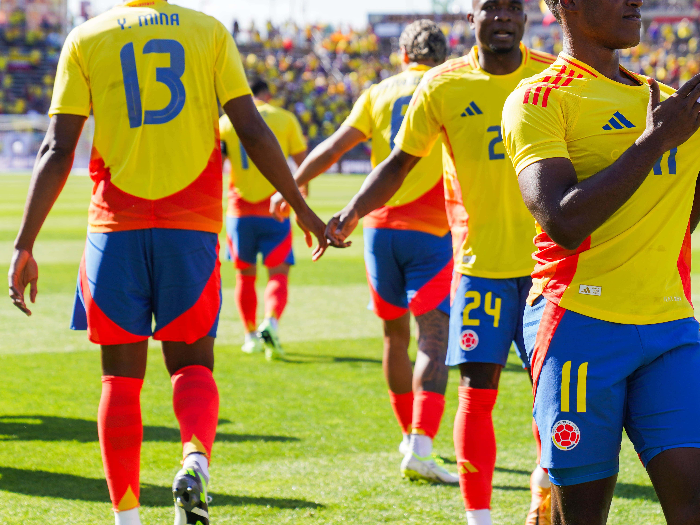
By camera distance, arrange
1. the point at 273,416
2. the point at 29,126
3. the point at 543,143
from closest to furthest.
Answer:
the point at 543,143, the point at 273,416, the point at 29,126

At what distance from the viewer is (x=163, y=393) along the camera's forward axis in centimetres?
1323

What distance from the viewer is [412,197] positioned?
33.8 ft

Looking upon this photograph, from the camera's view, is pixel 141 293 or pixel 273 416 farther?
pixel 273 416

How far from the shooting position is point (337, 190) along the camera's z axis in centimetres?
5689

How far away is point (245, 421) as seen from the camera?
38.7ft

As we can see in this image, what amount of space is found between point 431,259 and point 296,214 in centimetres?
221

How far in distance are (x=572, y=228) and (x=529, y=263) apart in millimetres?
2935

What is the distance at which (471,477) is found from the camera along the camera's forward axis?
7.58 meters

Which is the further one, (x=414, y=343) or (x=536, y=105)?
(x=414, y=343)

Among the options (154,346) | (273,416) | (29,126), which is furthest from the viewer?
(29,126)

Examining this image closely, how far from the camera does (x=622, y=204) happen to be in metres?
4.79

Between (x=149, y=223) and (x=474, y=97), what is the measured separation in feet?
4.90

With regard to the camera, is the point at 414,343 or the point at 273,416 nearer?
the point at 273,416

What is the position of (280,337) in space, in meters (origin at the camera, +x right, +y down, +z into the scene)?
(-0.61, 0.65, 17.50)

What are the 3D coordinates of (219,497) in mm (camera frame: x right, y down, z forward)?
(-581, 1048, 9015)

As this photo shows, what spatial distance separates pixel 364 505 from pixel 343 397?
166 inches

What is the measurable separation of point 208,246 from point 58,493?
2.07 m

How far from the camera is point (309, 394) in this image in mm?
13243

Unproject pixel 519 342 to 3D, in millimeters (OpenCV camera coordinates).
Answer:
(662, 312, 7868)

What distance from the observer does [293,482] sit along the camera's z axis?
946 centimetres

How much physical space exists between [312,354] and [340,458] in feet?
19.1

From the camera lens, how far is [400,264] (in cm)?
1025
